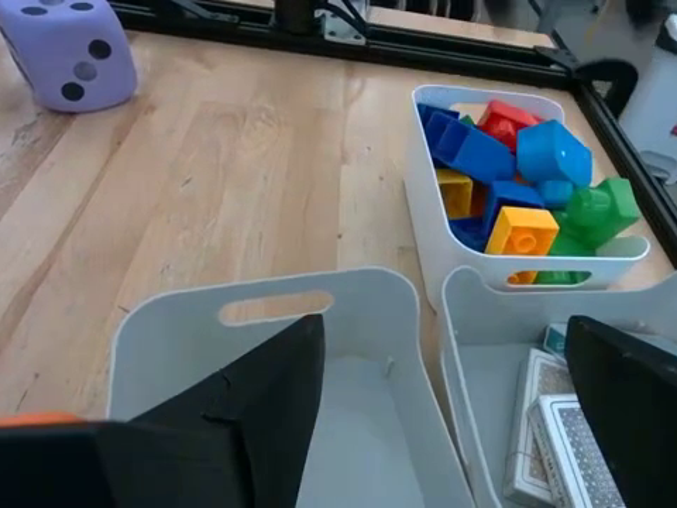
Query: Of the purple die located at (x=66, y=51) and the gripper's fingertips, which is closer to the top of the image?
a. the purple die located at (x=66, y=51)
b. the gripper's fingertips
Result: a. the purple die located at (x=66, y=51)
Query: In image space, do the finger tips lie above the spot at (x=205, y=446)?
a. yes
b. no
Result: a. yes
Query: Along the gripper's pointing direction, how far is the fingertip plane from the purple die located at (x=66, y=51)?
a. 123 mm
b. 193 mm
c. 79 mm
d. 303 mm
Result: d. 303 mm
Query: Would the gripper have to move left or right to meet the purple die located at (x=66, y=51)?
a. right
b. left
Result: b. left
